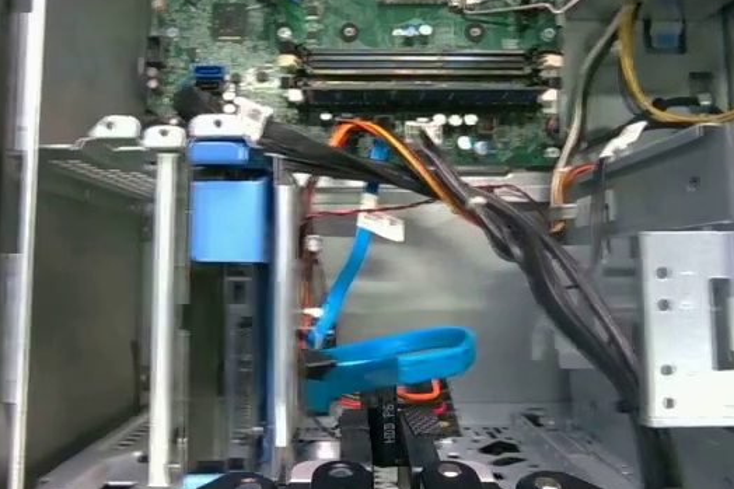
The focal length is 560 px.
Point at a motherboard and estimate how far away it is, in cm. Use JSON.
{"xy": [395, 3], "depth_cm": 33.0}
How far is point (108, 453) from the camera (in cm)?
21.2
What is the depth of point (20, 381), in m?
0.166
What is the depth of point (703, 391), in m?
0.171
